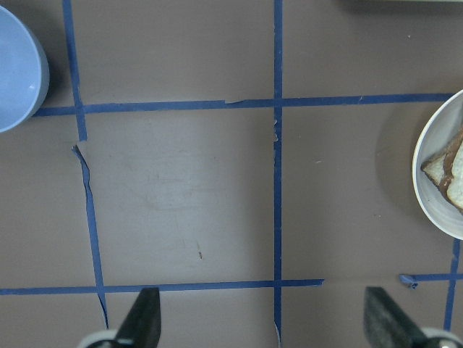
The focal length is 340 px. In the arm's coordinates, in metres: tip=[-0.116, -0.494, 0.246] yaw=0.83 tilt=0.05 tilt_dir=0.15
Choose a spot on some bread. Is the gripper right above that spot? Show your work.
Bread: at (443, 168)
Where the gripper would land: (237, 190)
Gap right in the picture ≈ 0.250 m
Gap up in the picture ≈ 0.026 m
Picture right, in the arm's axes = (cos(yaw), sin(yaw)) = (cos(0.83), sin(0.83)) = (0.675, 0.738)
Picture up, in the arm's axes = (-sin(yaw), cos(yaw)) = (-0.738, 0.675)
Move = gap right * picture right + gap up * picture up = 0.250 * (0.675, 0.738) + 0.026 * (-0.738, 0.675) = (0.150, 0.202) m
Goal = tip + move = (-0.116, -0.494) + (0.150, 0.202) = (0.034, -0.292) m
Length of the move = sqrt(0.150^2 + 0.202^2) = 0.252 m
Lined up (within 0.02 m)? 0.252 >= 0.02, so no
